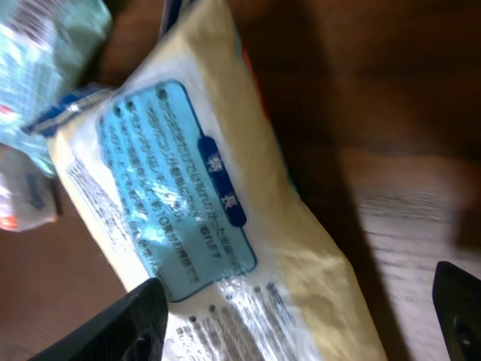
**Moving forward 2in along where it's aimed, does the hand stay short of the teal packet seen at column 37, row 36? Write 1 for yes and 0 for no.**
1

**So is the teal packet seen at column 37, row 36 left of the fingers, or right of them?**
Left.

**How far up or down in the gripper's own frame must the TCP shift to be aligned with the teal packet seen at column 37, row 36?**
Up by 2.7in.

